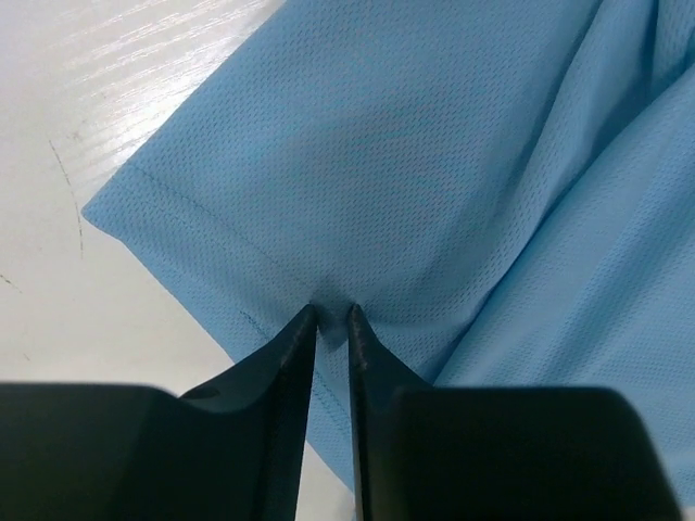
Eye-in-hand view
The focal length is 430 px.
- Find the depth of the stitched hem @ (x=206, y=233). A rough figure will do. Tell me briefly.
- I'd say 14 centimeters.
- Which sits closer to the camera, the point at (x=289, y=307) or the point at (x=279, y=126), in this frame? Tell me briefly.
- the point at (x=279, y=126)
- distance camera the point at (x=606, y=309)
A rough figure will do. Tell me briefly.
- I'd estimate 15 centimeters.
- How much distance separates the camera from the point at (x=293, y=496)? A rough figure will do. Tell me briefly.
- The depth is 9 centimeters.
